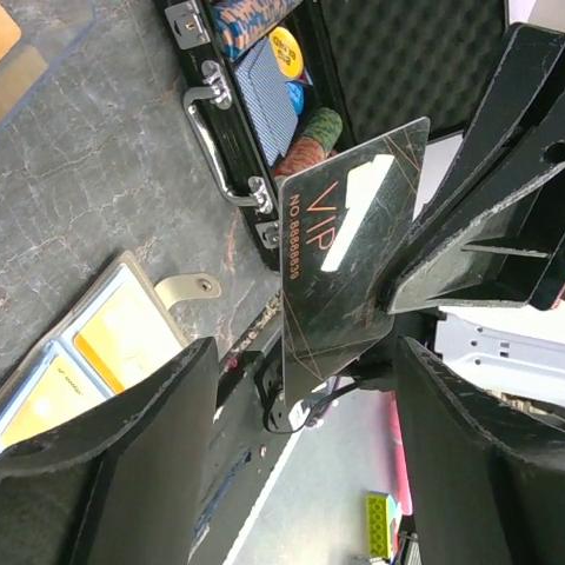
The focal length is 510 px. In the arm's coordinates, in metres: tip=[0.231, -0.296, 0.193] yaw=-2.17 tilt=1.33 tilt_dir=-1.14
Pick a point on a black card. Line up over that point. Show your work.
Black card: pixel (346, 258)
Where the gripper would land: (292, 347)
Error right in the image ≈ 0.004 m
Error up in the image ≈ 0.026 m
Image right, in the arm's axes = (cos(yaw), sin(yaw)) = (cos(-2.17), sin(-2.17)) = (-0.564, -0.826)
Image up, in the arm's axes = (-sin(yaw), cos(yaw)) = (0.826, -0.564)
Move = error right · image right + error up · image up = 0.004 · (-0.564, -0.826) + 0.026 · (0.826, -0.564) = (0.019, -0.018) m
Target = tip + move = (0.231, -0.296) + (0.019, -0.018) = (0.250, -0.314) m
Distance to move = √(0.019² + (-0.018)²) = 0.026 m
Lined up before moving (within 0.02 m)? 0.026 ≥ 0.02, so no
